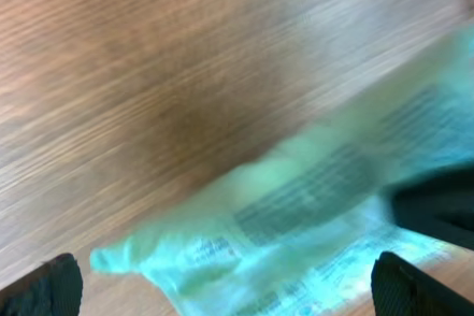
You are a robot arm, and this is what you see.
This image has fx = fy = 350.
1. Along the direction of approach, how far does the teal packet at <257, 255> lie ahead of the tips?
1.3 centimetres.
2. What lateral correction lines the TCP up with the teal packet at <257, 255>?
Right 1.0 centimetres.
